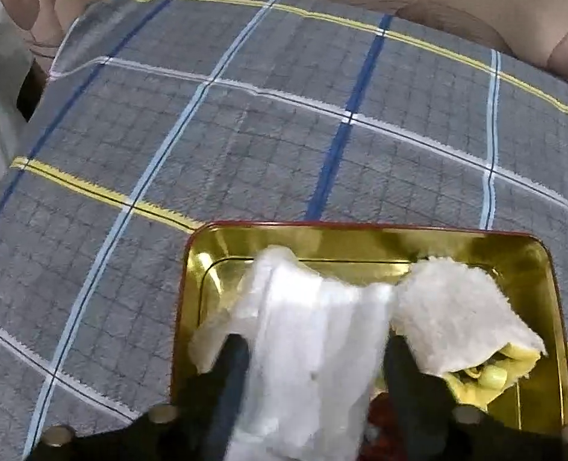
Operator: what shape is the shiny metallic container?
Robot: rectangle with rounded corners
Operator: I'm wondering how far the fluffy white towel seen at (460,317) is from the gold tin tray seen at (195,287). In mm, please. Tell me briefly.
Robot: Somewhere around 114 mm.
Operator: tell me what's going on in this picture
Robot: a dark gripper is at a gold tray holding white cloth-like things and some yellow and dark red bits, all on a grey plaid fabric.
Operator: Are the camera and the fluffy white towel seen at (460,317) more than 300 mm apart?
Robot: No
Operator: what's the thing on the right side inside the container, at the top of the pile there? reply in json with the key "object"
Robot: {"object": "fluffy white cloth"}
Operator: Could you estimate how far the gold tin tray seen at (195,287) is from the camera (mm)? Tell me briefly.
Robot: About 151 mm from the camera.
Operator: how far between pixel (365,340) and the thin white cloth seen at (315,341)
In mm, please. Tell me briefly.
Robot: Approximately 18 mm.
